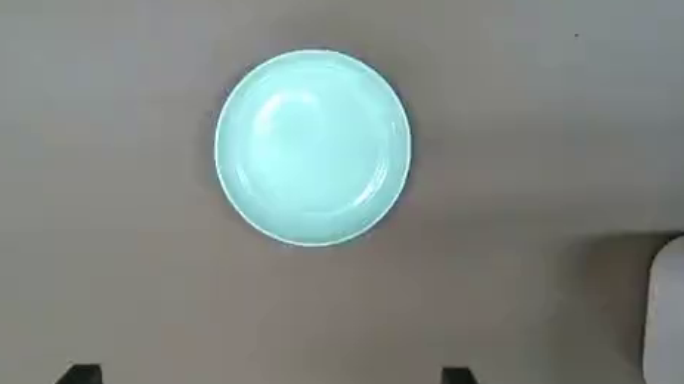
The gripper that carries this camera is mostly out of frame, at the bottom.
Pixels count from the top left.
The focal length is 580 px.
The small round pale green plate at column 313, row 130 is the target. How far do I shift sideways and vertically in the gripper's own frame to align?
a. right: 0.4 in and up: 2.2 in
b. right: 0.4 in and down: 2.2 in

a

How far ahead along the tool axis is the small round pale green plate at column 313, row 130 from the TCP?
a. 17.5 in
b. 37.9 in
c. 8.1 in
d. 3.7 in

a

